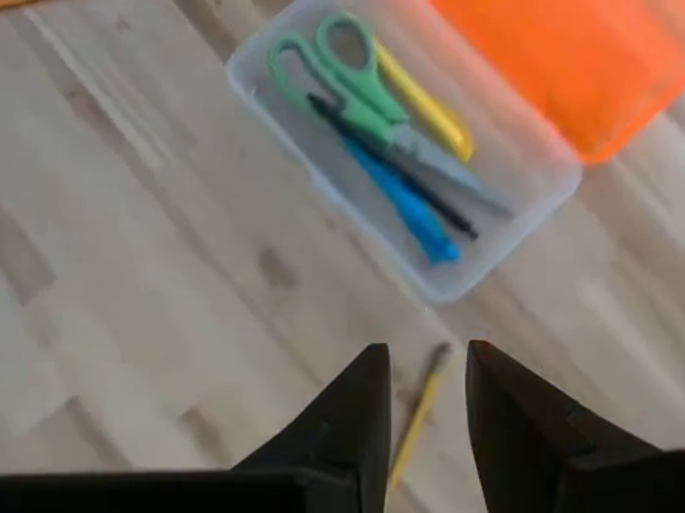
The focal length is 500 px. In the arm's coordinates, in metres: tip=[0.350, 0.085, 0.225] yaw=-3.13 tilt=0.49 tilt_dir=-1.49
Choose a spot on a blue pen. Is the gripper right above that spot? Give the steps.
Blue pen: at (391, 189)
Where the gripper would land: (405, 345)
Offset right in the picture ~ -0.010 m
Offset up in the picture ~ 0.104 m
Picture right, in the arm's axes = (cos(yaw), sin(yaw)) = (cos(-3.13), sin(-3.13)) = (-1.000, -0.012)
Picture up, in the arm's axes = (-sin(yaw), cos(yaw)) = (0.012, -1.000)
Move = offset right * picture right + offset up * picture up = -0.010 * (-1.000, -0.012) + 0.104 * (0.012, -1.000) = (0.011, -0.104) m
Target = tip + move = (0.350, 0.085) + (0.011, -0.104) = (0.361, -0.019) m
Length of the move = sqrt(0.011**2 + (-0.104)**2) = 0.105 m
Lined up (within 0.02 m)? 0.105 >= 0.02, so no
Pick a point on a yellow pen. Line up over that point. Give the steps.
Yellow pen: at (429, 108)
Where the gripper would land: (405, 345)
Offset right in the picture ~ 0.016 m
Offset up in the picture ~ 0.161 m
Picture right, in the arm's axes = (cos(yaw), sin(yaw)) = (cos(-3.13), sin(-3.13)) = (-1.000, -0.012)
Picture up, in the arm's axes = (-sin(yaw), cos(yaw)) = (0.012, -1.000)
Move = offset right * picture right + offset up * picture up = 0.016 * (-1.000, -0.012) + 0.161 * (0.012, -1.000) = (-0.014, -0.161) m
Target = tip + move = (0.350, 0.085) + (-0.014, -0.161) = (0.336, -0.076) m
Length of the move = sqrt((-0.014)**2 + (-0.161)**2) = 0.162 m
Lined up before the move (within 0.02 m)? 0.162 >= 0.02, so no
